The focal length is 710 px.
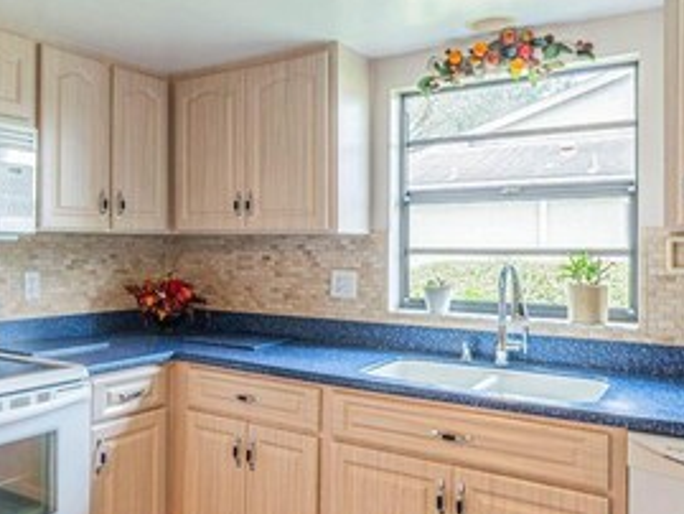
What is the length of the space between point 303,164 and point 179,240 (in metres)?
1.03

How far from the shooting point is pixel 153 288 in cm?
327

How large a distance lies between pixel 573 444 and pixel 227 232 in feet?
5.54

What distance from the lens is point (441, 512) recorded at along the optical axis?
220 cm

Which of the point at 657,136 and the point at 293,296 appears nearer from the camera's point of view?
the point at 657,136

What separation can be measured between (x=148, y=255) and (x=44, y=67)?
3.77 ft

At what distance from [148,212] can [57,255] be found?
441mm

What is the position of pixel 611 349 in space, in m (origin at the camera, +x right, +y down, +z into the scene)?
(0.90, 0.31, 2.55)

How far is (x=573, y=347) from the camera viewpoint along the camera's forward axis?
2.61 m

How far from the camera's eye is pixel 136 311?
3381 millimetres

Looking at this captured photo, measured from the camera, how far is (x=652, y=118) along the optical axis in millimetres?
2548

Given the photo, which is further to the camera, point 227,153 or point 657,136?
point 227,153

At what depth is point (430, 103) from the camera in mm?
3030

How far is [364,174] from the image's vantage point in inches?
119

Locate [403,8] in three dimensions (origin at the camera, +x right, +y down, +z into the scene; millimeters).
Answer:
(193, -844, 2413)

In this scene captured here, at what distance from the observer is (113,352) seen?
2686mm

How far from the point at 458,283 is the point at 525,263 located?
27 cm

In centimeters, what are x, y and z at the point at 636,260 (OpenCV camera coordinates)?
(101, 1, 260)

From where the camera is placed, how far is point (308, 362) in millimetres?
2570

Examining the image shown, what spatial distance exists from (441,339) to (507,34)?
3.83 feet

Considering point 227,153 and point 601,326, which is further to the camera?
point 227,153
